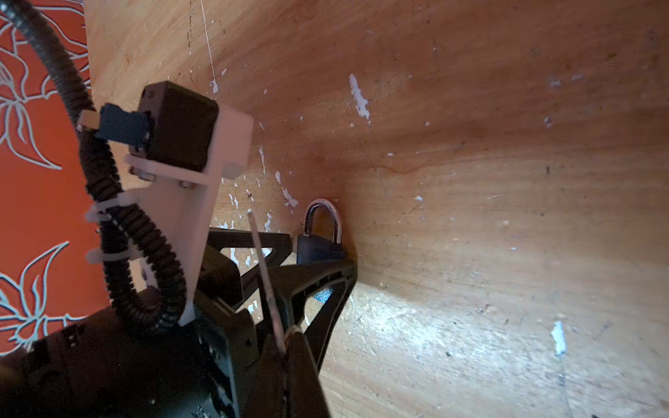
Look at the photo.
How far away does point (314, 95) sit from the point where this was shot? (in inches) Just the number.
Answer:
8.2
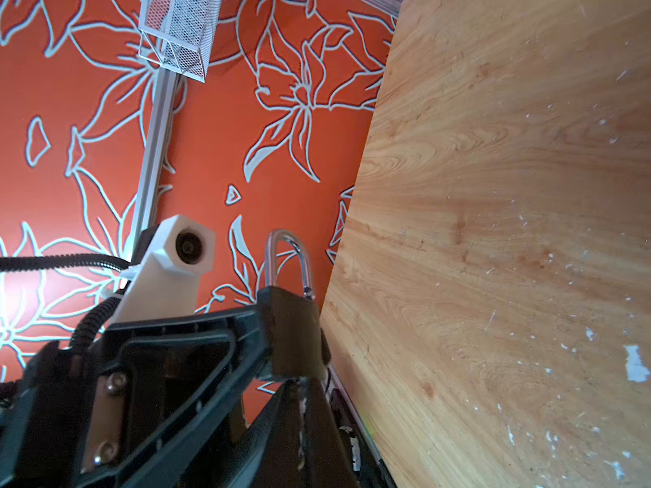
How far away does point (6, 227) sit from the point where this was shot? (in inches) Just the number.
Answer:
18.8
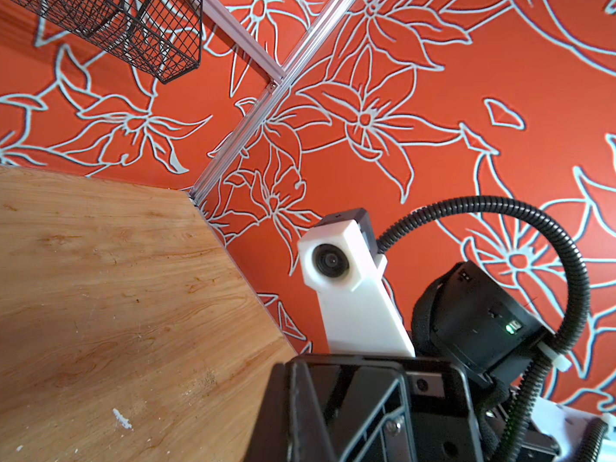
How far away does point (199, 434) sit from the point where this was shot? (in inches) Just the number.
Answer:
15.4
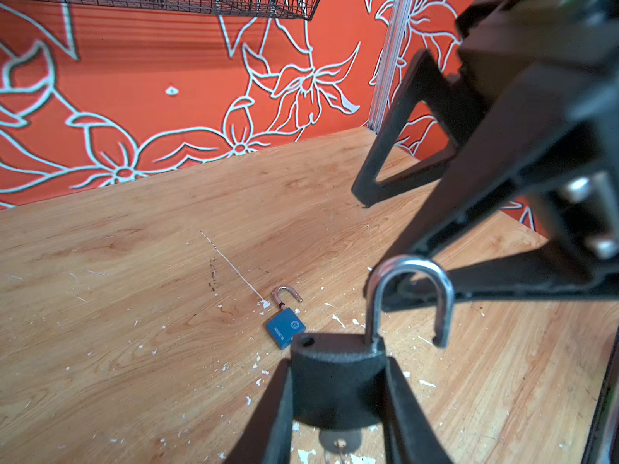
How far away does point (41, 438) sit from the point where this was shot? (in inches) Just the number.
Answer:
10.4
